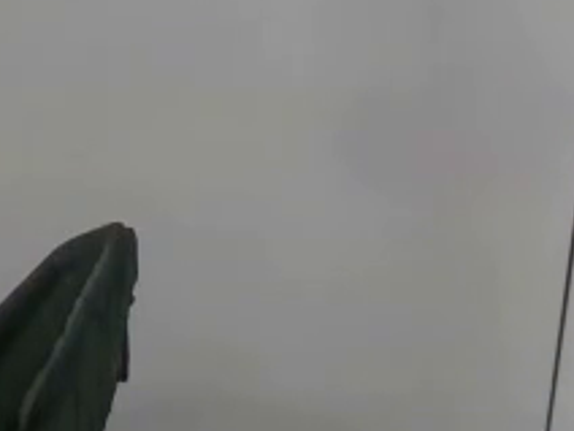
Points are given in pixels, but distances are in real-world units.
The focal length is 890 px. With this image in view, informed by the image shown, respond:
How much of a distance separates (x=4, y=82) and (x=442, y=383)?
12.80 inches

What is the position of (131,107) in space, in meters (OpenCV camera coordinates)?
(-0.078, -0.055, 0.476)

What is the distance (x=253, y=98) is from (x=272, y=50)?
0.101 feet

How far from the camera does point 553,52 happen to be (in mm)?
409

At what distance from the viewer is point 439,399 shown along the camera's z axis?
59.6 cm

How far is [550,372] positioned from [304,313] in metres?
0.167

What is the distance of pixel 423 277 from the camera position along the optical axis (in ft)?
1.711

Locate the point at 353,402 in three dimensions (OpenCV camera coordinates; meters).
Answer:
(0.048, 0.133, 0.616)

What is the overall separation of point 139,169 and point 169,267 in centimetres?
7.6

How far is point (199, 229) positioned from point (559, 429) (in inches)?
11.43

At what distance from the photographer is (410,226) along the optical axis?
1.628ft

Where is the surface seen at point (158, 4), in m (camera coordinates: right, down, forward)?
(-0.058, -0.098, 0.430)

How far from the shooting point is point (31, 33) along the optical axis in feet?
1.497

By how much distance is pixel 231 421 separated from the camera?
0.660 meters

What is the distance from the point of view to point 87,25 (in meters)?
0.446

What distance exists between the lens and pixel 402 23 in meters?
0.414

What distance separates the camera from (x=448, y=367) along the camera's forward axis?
0.573 m

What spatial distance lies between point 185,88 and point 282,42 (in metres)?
0.060
